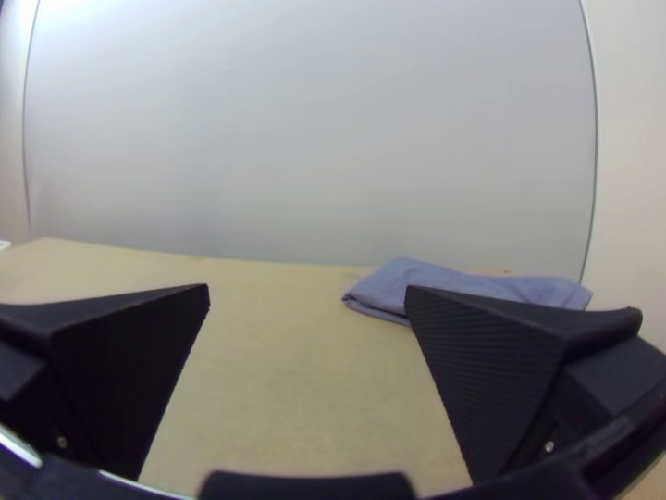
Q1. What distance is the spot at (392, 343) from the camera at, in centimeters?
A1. 34.8 cm

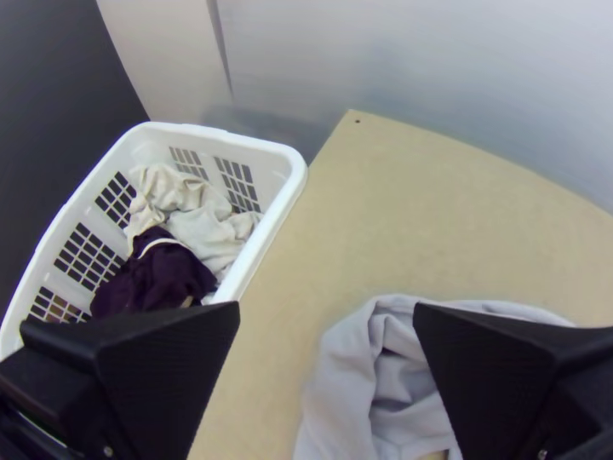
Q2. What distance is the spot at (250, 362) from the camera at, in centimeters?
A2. 25.1 cm

